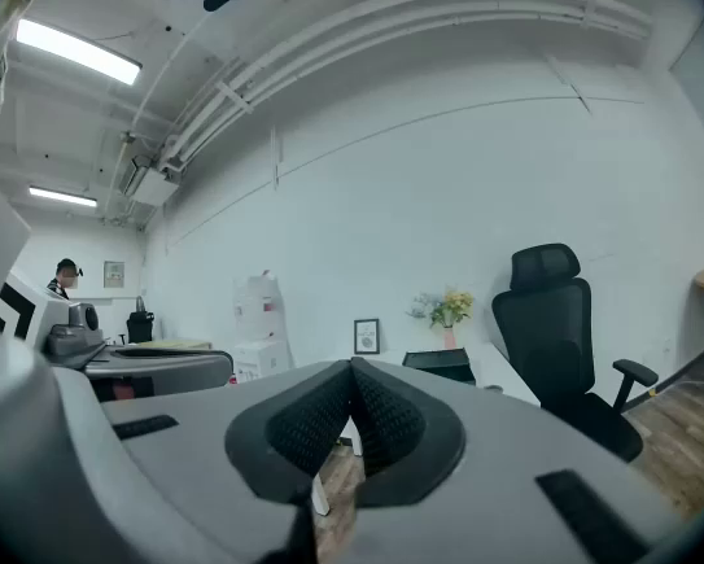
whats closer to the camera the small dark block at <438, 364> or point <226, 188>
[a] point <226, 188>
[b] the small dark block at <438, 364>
b
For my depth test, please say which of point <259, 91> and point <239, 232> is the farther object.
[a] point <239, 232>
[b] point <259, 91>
a
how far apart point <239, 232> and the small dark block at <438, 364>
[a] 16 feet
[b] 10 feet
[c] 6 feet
c
